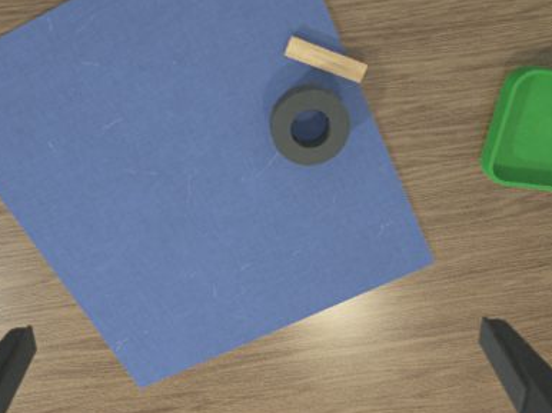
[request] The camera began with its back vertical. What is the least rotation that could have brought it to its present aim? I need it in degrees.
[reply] ~63 deg
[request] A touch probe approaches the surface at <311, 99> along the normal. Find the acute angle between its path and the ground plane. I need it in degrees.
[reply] ~89 deg
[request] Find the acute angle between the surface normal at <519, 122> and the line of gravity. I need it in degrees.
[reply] ~0 deg
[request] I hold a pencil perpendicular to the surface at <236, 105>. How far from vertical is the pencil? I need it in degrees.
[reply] ~0 deg
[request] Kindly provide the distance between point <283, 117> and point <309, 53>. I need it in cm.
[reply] ~5 centimetres
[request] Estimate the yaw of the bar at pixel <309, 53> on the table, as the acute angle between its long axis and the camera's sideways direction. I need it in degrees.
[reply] ~22 deg
